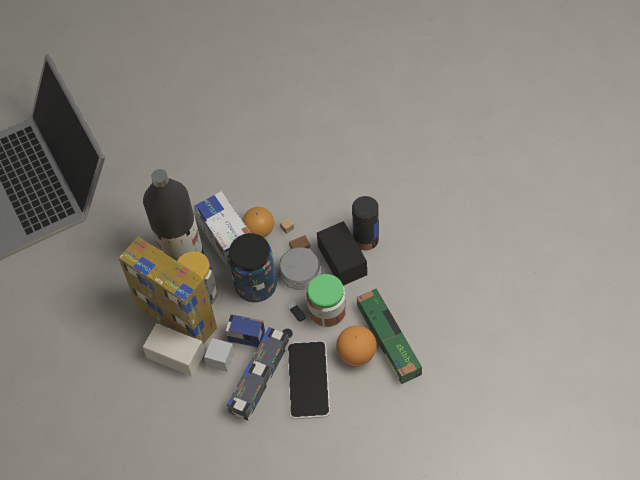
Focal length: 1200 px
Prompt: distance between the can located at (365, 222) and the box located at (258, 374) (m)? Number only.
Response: 0.37

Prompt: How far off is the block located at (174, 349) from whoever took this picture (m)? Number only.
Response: 2.33

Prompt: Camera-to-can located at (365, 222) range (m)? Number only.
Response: 2.38

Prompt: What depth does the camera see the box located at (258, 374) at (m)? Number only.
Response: 2.31

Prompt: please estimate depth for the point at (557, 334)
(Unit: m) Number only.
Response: 2.36

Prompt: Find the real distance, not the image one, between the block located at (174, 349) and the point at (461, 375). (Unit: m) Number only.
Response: 0.56

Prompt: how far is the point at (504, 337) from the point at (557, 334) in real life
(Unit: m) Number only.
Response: 0.10

